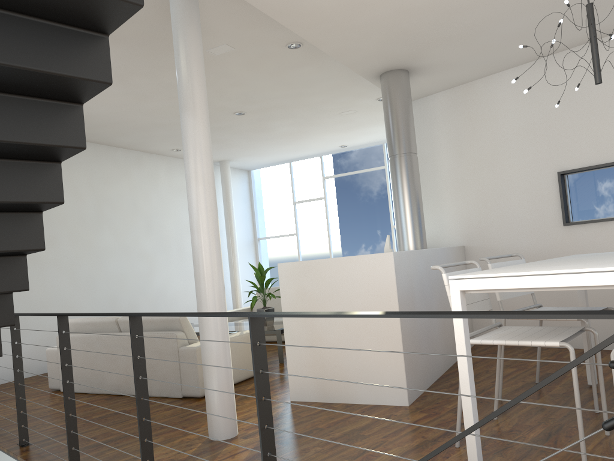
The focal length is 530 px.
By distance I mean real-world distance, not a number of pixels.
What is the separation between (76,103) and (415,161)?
8.60 feet

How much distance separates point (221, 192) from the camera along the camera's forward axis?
7.98m

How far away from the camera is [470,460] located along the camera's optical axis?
1.96 m

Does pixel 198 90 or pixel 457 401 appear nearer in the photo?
pixel 198 90

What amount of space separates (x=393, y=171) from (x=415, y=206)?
12.2 inches

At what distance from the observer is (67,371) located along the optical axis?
2.41 m

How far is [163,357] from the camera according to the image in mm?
3651

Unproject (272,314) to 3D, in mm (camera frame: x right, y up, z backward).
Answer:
(-89, -180, -1375)

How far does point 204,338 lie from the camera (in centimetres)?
265

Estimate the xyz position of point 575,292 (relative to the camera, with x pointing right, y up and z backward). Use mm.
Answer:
(1993, -357, -3940)

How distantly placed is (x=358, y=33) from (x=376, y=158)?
446 centimetres

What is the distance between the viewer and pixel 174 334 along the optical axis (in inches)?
142

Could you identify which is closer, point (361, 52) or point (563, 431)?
point (563, 431)

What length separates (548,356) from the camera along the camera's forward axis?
3785mm

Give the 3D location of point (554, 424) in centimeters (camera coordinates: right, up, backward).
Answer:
(111, -81, -239)

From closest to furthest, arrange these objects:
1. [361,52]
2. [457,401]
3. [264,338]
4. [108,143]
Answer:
[264,338]
[457,401]
[361,52]
[108,143]

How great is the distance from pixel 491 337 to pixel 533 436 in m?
0.47

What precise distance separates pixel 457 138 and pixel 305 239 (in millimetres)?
3997

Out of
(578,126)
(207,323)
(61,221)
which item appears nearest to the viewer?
(207,323)

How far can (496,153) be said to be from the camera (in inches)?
170

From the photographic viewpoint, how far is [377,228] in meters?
7.68

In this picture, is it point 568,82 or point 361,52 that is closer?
point 361,52

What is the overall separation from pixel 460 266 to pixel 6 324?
3.25m
